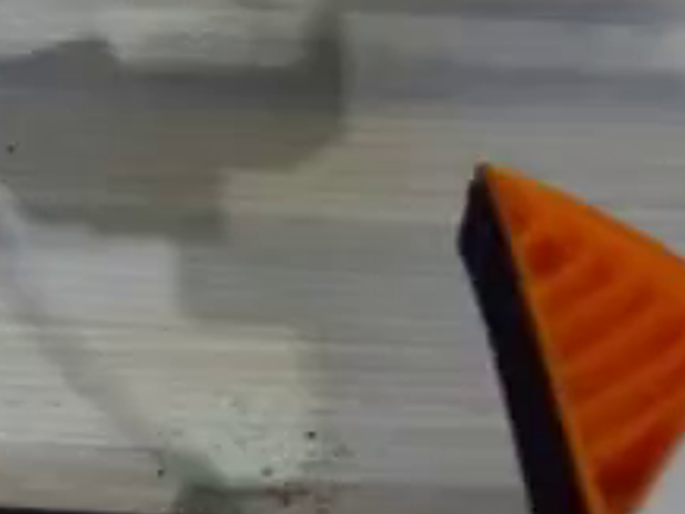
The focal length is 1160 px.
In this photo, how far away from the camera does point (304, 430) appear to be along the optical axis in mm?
349

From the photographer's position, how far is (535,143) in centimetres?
32.2

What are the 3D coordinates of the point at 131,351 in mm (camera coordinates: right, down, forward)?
(-62, 28, 335)

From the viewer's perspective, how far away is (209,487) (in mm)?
353

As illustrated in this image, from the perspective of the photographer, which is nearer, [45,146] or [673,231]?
[45,146]

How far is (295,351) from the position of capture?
0.339 meters

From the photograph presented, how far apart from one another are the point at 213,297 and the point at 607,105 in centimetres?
12.0

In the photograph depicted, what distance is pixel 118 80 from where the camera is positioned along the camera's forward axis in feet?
0.999

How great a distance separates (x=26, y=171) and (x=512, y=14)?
138 mm

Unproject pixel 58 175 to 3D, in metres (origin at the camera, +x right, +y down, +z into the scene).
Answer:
(-0.079, -0.022, 0.312)

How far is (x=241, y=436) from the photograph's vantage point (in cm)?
34.8

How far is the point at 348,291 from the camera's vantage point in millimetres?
333

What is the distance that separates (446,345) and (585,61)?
89 millimetres

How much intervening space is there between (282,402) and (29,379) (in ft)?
0.244

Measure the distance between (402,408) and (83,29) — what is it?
0.471 ft

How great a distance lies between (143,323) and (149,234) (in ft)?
0.090

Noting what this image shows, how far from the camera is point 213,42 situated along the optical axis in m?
0.303

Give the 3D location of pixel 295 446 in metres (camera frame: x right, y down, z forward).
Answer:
(-0.015, 0.056, 0.350)

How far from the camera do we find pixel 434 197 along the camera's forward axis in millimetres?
326
